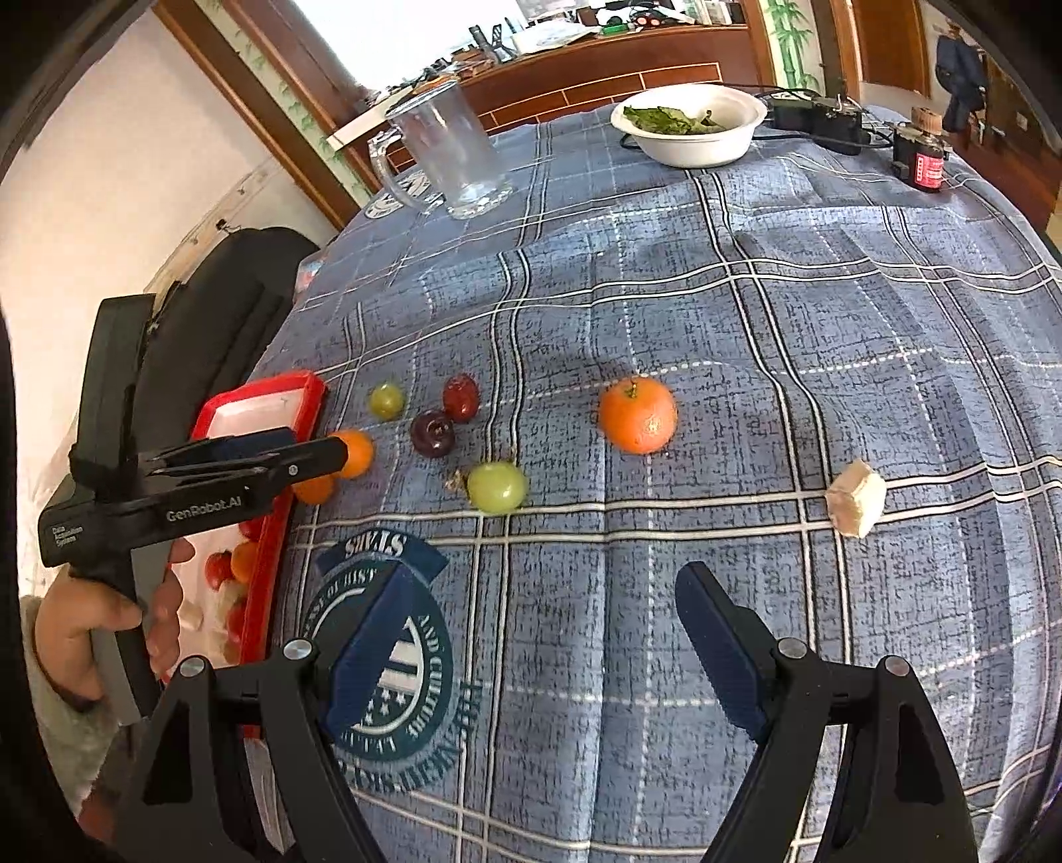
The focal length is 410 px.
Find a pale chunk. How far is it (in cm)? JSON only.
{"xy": [856, 498], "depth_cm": 12.2}
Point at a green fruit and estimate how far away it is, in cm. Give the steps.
Pixel: (497, 486)
Edges: (465, 488), (528, 488)
Size in pixels = 528 - 465 = 63 px
Actual size ≈ 3.1 cm
Distance from the camera = focal length * actual size / size in pixels = 410 * 3.1 / 63 = 20.2 cm
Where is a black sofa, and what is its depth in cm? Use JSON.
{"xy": [220, 331], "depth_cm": 83.8}
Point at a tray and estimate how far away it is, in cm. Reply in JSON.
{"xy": [229, 567], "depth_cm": 24.3}
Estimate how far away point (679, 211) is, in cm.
24.4
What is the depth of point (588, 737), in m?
0.14
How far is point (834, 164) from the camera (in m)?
0.24
